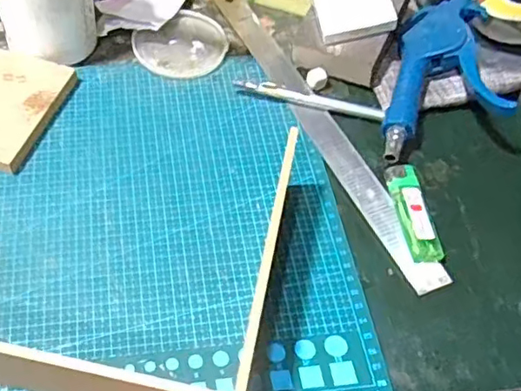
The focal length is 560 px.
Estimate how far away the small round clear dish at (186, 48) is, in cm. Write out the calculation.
Edges: (131, 44), (229, 44)
True size ≈ 8.2 cm
Apparent size = 229 - 131 = 98 px
Depth = focal length × true size / apparent size = 560 × 8.2 / 98 = 46.9 cm
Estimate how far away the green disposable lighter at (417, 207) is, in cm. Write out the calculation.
Edges: (396, 164), (430, 263)
True size ≈ 7.1 cm
Apparent size = √((430 - 396)² + (263 - 164)²) = 105 px
Depth = focal length × true size / apparent size = 560 × 7.1 / 105 = 37.9 cm
